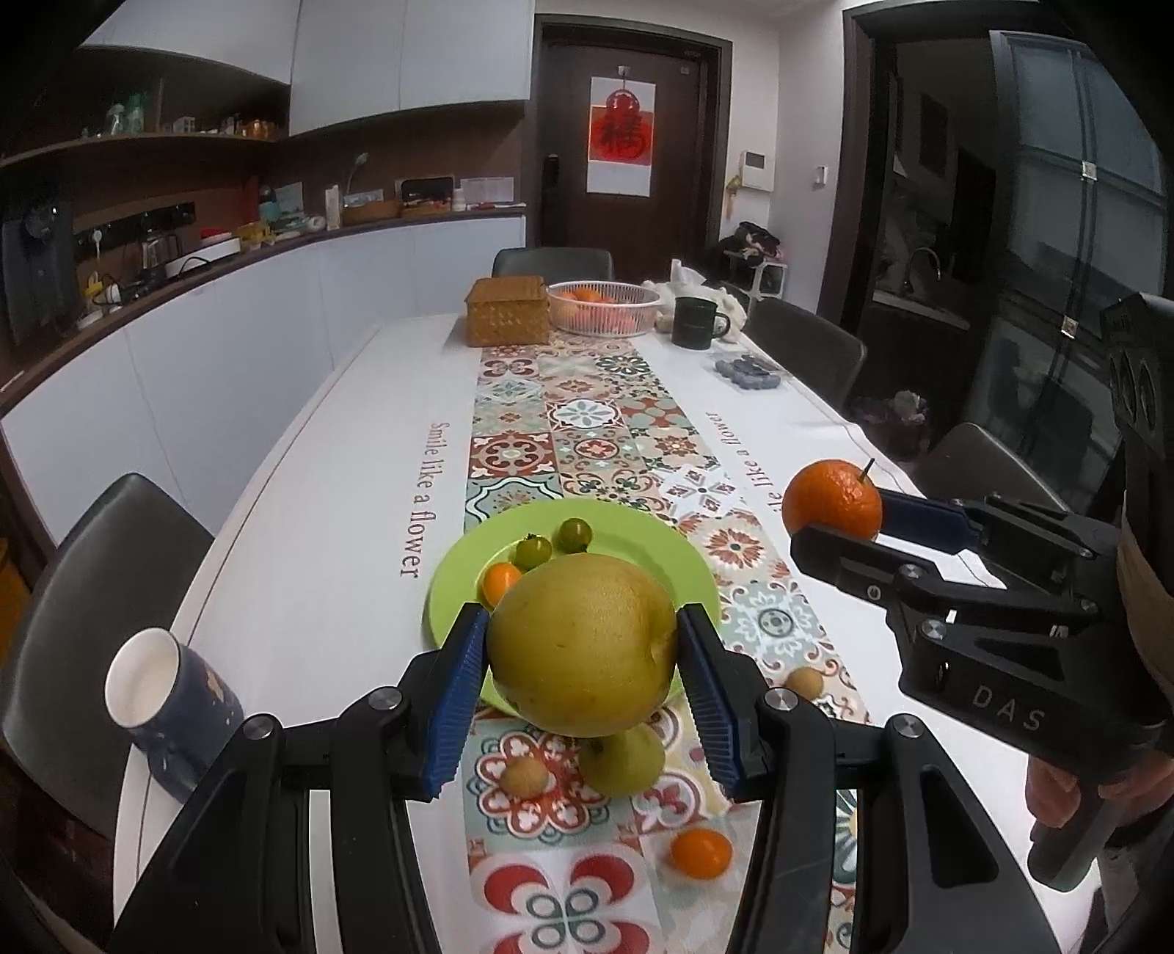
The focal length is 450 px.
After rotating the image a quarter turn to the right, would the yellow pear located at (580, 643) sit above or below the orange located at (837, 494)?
above
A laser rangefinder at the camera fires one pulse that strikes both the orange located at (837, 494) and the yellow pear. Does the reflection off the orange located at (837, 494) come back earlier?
no
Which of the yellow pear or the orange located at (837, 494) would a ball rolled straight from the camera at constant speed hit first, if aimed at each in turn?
the yellow pear
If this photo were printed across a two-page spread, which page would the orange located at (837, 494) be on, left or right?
right
